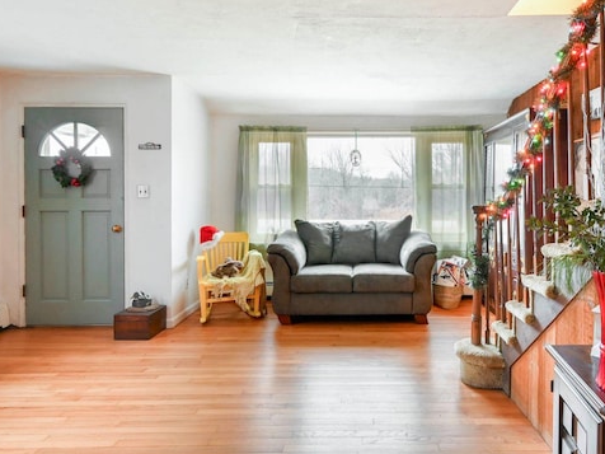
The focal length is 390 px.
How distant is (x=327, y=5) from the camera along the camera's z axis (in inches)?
87.7

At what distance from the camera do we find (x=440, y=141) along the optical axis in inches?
184

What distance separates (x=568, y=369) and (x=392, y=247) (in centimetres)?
318

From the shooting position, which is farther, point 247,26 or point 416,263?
point 416,263

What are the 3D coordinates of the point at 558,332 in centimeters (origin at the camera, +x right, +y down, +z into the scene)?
(127, 52, 187)

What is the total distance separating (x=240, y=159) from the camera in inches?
192

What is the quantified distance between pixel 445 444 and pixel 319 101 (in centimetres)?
361

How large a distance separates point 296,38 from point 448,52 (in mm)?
1204

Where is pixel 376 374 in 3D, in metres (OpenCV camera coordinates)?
(0.52, 1.01, 2.74)

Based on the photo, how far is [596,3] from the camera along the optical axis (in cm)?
140

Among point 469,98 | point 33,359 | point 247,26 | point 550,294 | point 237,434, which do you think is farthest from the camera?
point 469,98

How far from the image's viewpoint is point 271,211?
4.89m

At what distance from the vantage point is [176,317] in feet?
12.9

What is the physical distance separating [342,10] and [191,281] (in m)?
3.07

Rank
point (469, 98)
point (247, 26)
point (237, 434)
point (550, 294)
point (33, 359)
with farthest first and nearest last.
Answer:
point (469, 98)
point (33, 359)
point (247, 26)
point (237, 434)
point (550, 294)

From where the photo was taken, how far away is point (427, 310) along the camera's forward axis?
3725 mm

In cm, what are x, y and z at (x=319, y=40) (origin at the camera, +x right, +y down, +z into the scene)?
(13, -134, 274)

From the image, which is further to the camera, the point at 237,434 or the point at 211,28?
the point at 211,28

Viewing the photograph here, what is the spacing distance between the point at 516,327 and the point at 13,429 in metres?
2.81

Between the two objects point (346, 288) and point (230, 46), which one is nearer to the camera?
point (230, 46)

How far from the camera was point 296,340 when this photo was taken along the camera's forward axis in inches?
136

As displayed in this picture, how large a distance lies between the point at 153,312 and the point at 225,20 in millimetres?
2470

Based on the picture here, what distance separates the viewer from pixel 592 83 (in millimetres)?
2849
